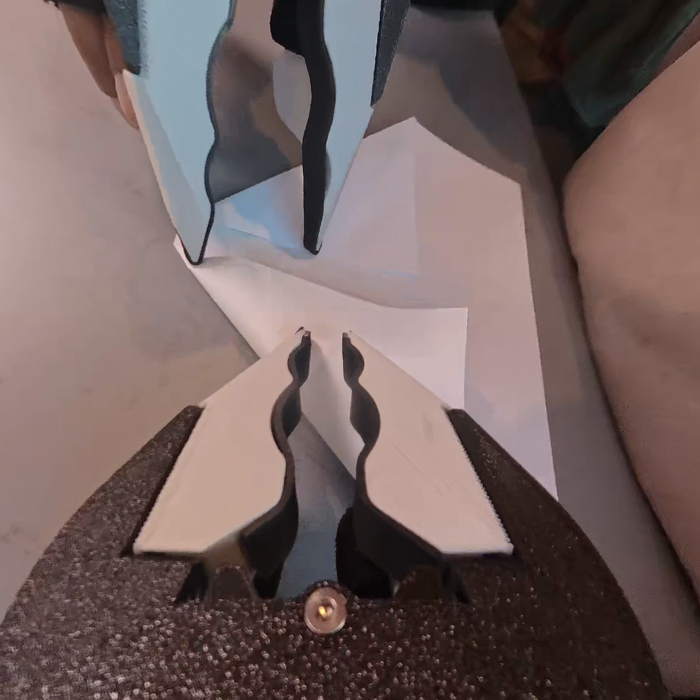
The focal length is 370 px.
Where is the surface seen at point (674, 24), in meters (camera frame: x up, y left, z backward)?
(0.826, -0.828, -1.065)

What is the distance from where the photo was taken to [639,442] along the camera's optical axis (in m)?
0.242

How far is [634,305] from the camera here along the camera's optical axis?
0.815ft

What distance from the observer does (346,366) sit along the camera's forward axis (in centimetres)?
13.6

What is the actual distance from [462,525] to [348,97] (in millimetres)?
154

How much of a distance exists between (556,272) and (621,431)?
119 mm

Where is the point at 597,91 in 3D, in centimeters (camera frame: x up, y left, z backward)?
(80.1, -77.1, -127.1)

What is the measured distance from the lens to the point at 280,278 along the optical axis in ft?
0.597

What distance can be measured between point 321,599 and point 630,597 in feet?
0.802

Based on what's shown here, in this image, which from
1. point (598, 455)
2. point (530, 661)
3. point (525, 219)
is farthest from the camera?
point (525, 219)

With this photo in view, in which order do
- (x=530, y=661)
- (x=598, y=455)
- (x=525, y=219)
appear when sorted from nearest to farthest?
(x=530, y=661) < (x=598, y=455) < (x=525, y=219)

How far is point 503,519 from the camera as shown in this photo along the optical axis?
0.069m

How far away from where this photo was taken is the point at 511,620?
0.053 m

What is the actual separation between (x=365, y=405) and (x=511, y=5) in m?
0.527

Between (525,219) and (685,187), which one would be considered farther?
(525,219)

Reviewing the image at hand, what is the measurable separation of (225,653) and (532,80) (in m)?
2.144

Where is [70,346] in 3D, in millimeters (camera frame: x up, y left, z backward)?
(1, 104, -133)

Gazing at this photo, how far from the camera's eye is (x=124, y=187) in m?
0.164

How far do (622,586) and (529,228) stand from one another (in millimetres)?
236

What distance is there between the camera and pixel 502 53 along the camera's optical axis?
1.189 feet

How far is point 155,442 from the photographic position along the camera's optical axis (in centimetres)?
8.1
